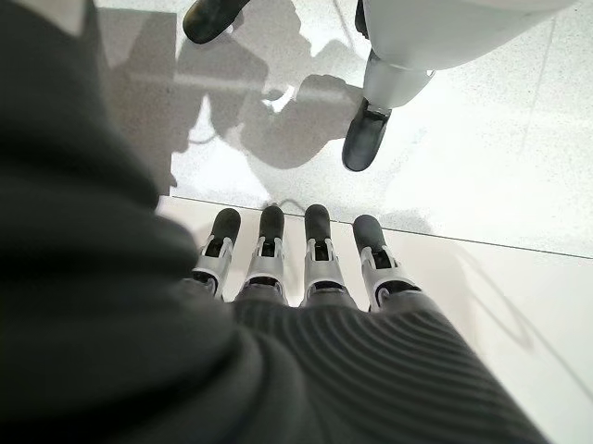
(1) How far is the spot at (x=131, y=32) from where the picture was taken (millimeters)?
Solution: 545 mm.
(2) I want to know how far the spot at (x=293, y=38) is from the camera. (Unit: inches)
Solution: 19.6 in.
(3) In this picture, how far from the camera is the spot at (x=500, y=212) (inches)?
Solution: 20.1 in.
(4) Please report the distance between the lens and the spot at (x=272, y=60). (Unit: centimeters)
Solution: 51.5 cm.
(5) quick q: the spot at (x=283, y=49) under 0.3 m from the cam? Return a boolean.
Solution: False
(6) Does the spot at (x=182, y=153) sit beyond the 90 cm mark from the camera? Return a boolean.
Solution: False
